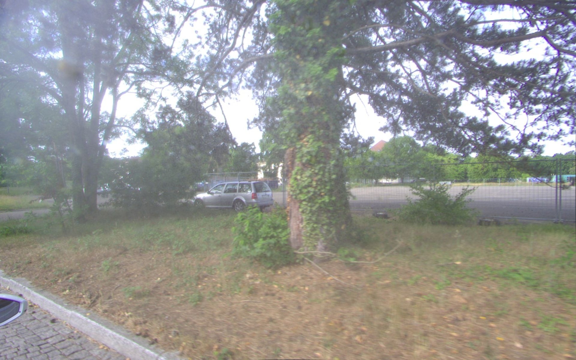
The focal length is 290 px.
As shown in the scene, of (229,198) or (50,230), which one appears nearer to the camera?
(50,230)

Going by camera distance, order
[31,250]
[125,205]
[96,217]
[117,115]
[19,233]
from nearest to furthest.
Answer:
[31,250] < [19,233] < [96,217] < [125,205] < [117,115]

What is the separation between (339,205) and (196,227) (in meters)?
4.47

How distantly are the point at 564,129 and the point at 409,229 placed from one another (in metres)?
4.34

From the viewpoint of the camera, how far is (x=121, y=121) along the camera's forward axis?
1223cm

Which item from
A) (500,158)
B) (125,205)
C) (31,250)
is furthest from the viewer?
(125,205)

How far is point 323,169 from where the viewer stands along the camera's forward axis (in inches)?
156

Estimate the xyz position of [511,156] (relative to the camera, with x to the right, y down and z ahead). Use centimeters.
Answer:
(637, -80, 841)

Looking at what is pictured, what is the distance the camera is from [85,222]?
9726 mm

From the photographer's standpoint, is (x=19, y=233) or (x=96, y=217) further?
(x=96, y=217)

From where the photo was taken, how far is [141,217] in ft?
36.1

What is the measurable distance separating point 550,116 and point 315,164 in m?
7.22

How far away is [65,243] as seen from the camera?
5.99m

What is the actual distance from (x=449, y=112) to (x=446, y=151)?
2.23 m

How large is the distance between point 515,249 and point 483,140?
4652mm

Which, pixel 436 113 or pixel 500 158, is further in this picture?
pixel 436 113

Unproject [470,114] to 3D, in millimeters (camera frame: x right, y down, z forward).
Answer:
(5601, -2085, 9042)

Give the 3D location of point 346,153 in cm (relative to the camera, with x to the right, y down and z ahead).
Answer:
(84, -45, 426)

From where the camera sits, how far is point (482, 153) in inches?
402

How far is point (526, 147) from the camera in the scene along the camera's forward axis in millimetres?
8100

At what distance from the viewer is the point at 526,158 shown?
8.28m

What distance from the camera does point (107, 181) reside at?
9.61 meters

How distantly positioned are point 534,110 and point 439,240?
4.56 metres
